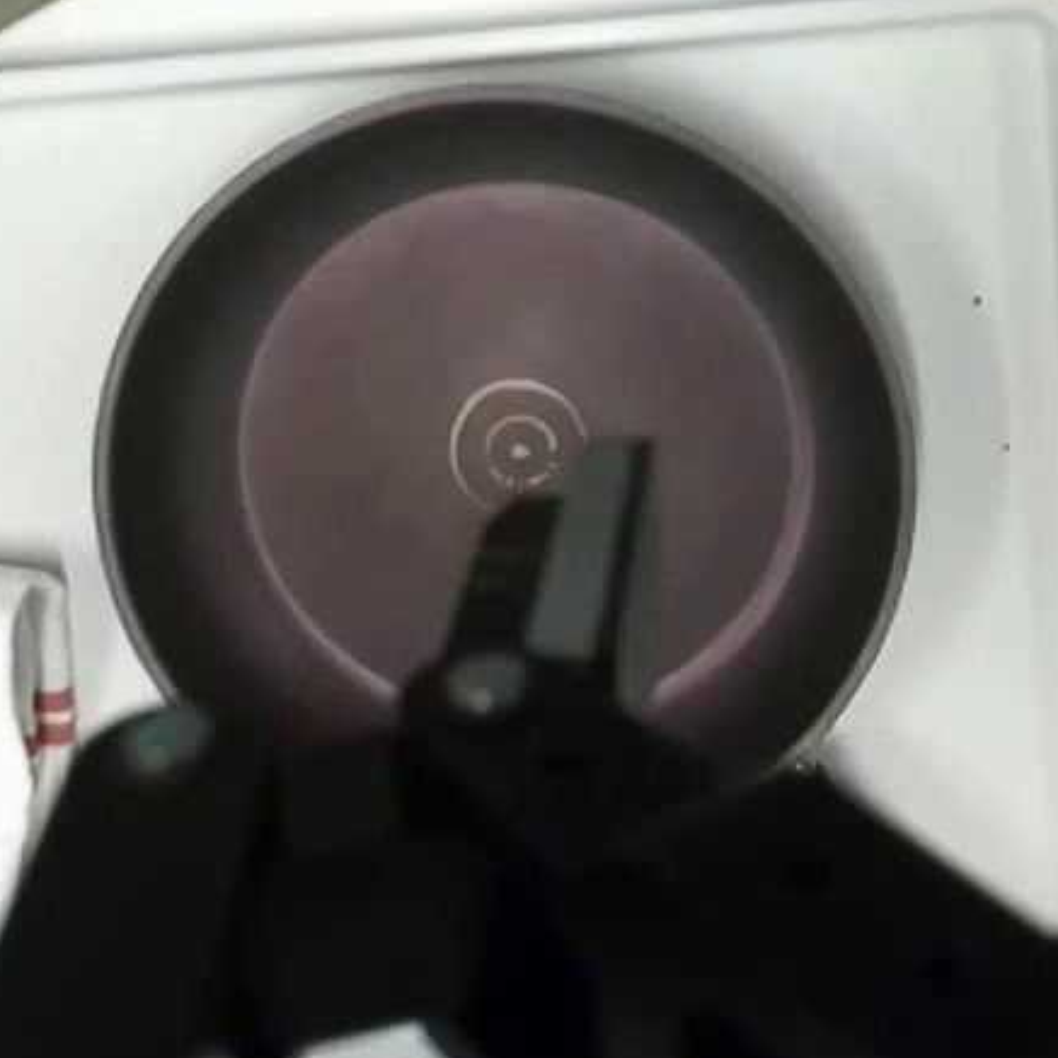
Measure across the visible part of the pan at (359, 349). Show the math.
True size ≈ 30.0 cm
Opposite edges: (114, 395), (901, 451)
Size in pixels = √((901 - 114)² + (451 - 395)²) = 789 px
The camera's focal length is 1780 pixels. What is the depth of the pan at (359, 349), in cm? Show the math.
Depth = focal length · true size / size in pixels = 1780 · 30.0 / 789 = 67.7 cm
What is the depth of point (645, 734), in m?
0.111
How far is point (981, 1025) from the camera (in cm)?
8.1
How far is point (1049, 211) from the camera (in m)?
0.710
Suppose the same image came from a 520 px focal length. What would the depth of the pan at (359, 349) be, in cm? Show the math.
Depth = focal length · true size / size in pixels = 520 · 30.0 / 789 = 19.8 cm
